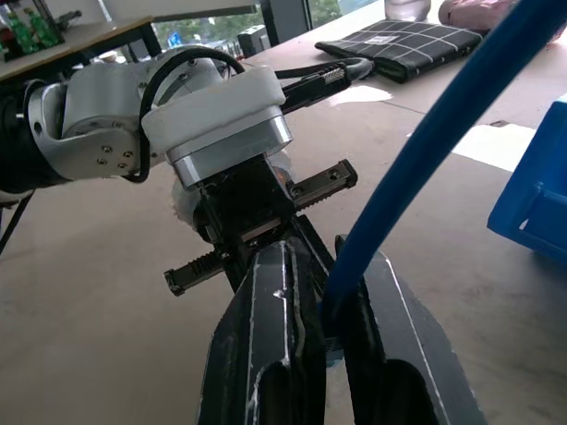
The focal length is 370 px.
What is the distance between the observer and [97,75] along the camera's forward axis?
21.1 centimetres

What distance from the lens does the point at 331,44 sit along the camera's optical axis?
1.845 feet

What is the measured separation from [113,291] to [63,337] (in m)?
0.043

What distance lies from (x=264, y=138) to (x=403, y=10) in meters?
0.558

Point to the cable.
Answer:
(428, 139)

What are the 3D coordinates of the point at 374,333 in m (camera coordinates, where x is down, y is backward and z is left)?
(0.021, -0.062, -0.016)

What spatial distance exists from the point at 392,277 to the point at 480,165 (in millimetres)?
232

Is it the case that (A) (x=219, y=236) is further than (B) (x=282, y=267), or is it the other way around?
(A) (x=219, y=236)

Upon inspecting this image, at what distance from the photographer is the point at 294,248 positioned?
8.3 centimetres

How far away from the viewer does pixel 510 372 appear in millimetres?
155

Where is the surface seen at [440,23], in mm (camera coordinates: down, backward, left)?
(-283, -543, -234)

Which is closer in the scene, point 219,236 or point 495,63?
point 495,63

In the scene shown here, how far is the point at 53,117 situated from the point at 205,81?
0.100 meters

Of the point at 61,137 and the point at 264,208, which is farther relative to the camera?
the point at 61,137

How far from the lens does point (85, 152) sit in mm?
217

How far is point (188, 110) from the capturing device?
12.4 centimetres

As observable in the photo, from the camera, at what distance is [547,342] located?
0.161 meters

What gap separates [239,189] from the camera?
0.158 metres
